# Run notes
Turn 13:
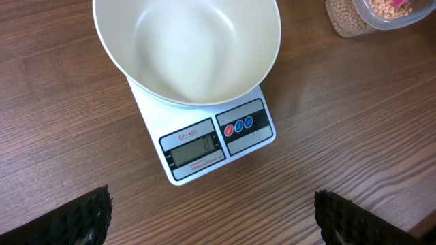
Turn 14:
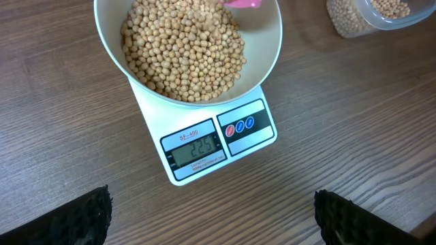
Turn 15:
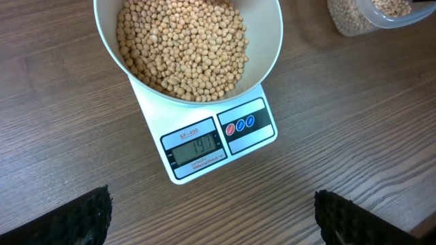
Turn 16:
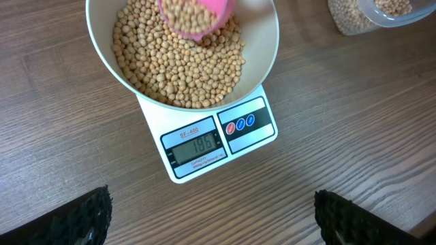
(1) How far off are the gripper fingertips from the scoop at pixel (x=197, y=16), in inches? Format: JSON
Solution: {"value_in": 6.8}
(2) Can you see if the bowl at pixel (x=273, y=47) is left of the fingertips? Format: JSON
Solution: {"value": false}
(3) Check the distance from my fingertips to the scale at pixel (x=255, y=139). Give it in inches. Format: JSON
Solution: {"value_in": 7.8}
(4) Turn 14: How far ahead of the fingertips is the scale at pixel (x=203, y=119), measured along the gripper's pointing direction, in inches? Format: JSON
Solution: {"value_in": 6.8}
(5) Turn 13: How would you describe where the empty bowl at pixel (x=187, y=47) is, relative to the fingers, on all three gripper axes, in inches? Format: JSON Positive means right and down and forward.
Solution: {"right_in": -1.4, "down_in": -1.5, "forward_in": 7.9}
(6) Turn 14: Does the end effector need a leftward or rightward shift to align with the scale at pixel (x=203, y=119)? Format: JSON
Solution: {"value": "left"}
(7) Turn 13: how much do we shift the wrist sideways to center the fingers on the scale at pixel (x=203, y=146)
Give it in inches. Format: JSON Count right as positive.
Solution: {"right_in": -0.7}
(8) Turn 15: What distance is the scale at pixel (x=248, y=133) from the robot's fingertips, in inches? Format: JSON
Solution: {"value_in": 7.7}
